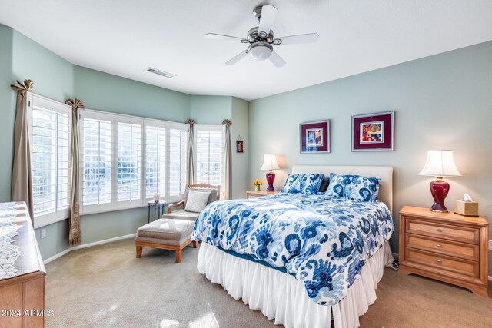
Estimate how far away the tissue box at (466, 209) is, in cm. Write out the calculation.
Edges: (454, 207), (478, 209)
Real span ≈ 27.3 cm
Span in pixels = √((478 − 454)² + (209 − 207)²) = 24 px
Focal length ≈ 240 px
Depth = focal length × real span ÷ span in pixels = 240 × 27.3 ÷ 24 = 273.0 cm
